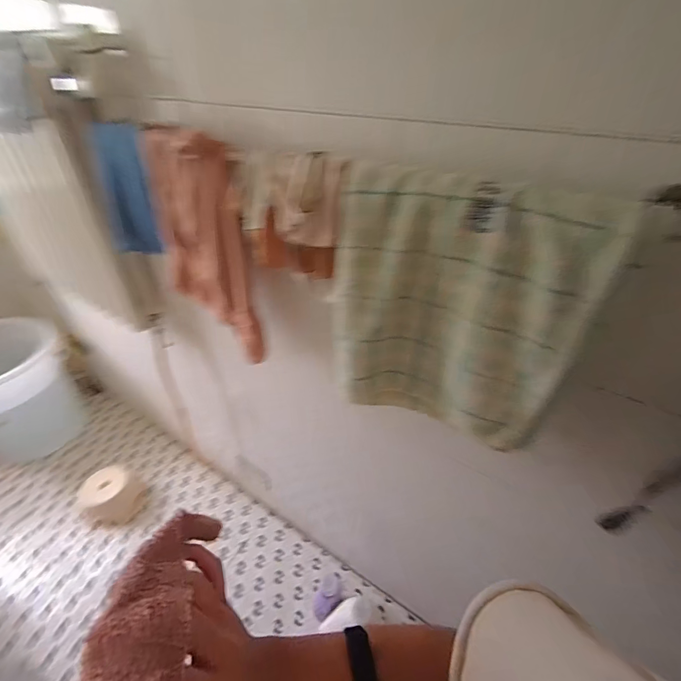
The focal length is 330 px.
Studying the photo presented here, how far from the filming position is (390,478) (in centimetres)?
116.6

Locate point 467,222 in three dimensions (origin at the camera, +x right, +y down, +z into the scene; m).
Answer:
(0.148, -0.138, 0.391)

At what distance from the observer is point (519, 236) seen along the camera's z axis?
0.361 meters

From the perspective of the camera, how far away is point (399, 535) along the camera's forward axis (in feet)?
3.865

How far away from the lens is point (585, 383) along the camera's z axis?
1.782 ft

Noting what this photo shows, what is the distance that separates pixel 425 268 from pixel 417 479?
34.11 inches

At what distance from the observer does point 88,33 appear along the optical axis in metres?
0.606

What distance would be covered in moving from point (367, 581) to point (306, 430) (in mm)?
598

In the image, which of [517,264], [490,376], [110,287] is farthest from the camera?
[110,287]

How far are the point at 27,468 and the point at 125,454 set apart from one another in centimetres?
44.4

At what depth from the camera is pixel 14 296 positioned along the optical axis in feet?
5.425

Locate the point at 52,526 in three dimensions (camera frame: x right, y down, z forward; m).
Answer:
(-1.183, 0.763, 1.374)

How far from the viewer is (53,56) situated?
616 millimetres

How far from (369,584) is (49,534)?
1.295 m

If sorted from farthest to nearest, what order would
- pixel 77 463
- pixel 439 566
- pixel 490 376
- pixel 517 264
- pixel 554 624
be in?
pixel 77 463
pixel 439 566
pixel 490 376
pixel 517 264
pixel 554 624

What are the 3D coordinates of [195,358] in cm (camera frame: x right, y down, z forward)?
(-47.5, 6.0, 109.5)

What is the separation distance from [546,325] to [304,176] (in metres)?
0.362

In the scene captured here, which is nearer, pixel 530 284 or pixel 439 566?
pixel 530 284

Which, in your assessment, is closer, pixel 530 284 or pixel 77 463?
pixel 530 284

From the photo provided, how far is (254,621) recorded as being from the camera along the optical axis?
1.167m

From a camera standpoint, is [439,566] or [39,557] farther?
[39,557]

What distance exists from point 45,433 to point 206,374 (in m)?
1.136

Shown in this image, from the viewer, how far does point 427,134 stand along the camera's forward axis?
0.462 meters
